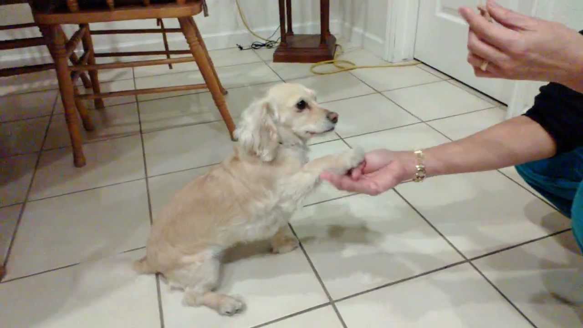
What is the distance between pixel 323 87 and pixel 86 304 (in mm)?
1579

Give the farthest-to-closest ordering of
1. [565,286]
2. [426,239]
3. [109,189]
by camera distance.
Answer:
[109,189]
[426,239]
[565,286]

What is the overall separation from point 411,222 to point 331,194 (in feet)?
0.95

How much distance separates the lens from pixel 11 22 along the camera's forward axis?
8.25ft

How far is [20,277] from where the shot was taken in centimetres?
113

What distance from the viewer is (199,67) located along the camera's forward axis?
65.2 inches

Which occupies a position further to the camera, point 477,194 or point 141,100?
point 141,100

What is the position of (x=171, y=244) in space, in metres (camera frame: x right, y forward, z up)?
(-0.30, 1.00, -0.20)

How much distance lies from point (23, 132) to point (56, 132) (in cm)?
17

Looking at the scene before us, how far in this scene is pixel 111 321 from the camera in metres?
1.00

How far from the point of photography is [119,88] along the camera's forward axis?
2369 millimetres

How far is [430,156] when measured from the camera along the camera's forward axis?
971 mm

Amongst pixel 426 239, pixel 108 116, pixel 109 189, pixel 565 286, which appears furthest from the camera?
pixel 108 116

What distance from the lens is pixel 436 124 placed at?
5.73 ft

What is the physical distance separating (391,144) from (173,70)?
1.59 meters

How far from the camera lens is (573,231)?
0.86 metres

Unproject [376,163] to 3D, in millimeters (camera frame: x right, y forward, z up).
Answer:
(215, 1015, 2)

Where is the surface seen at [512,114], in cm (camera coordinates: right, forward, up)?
(94, 171, 21)

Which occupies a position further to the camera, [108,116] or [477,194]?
[108,116]

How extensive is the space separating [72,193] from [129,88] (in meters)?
1.04

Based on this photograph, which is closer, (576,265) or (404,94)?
(576,265)

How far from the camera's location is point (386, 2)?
2457mm

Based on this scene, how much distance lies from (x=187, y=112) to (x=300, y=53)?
892mm
